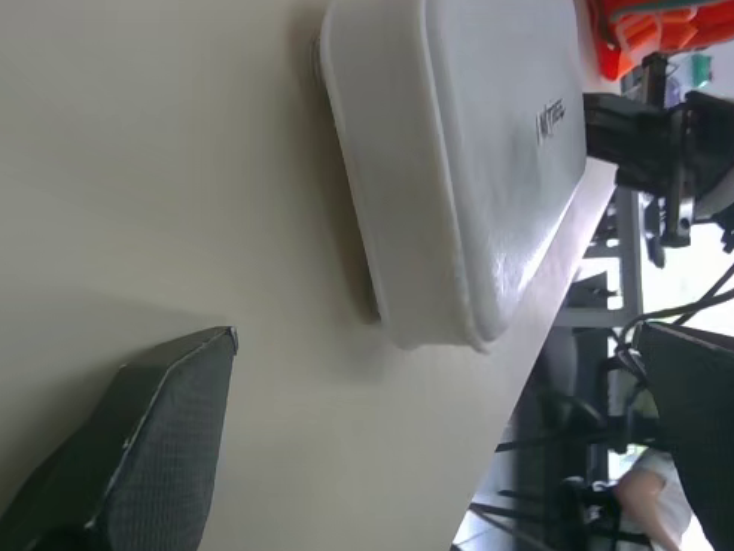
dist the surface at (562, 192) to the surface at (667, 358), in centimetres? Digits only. 12.8
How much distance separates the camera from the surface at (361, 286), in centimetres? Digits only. 14.9
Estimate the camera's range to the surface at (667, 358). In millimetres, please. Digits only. 90
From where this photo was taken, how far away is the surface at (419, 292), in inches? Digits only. 5.3
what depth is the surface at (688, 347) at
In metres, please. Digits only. 0.084
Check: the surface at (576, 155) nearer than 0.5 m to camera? yes
